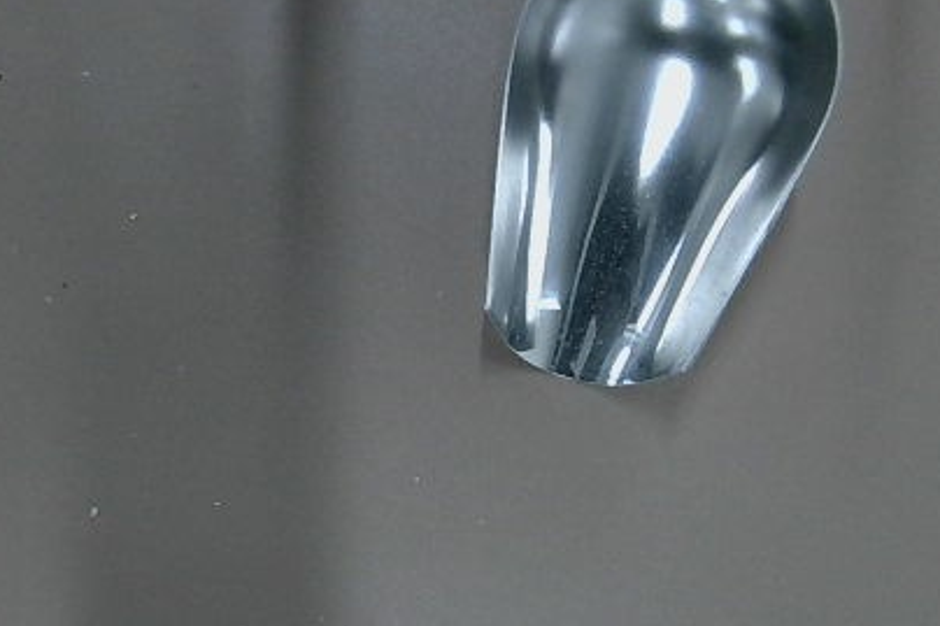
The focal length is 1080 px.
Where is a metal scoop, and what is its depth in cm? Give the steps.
Position in the image: (675, 47)
Edges: (505, 94), (813, 146)
Size in the image = sqrt((813 - 505)^2 + (146 - 94)^2) = 312 px
True size ≈ 9.5 cm
Distance from the camera = focal length * true size / size in the image = 1080 * 9.5 / 312 = 32.9 cm
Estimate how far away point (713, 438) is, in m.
0.362
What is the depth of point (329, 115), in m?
0.369
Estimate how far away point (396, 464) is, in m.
0.368
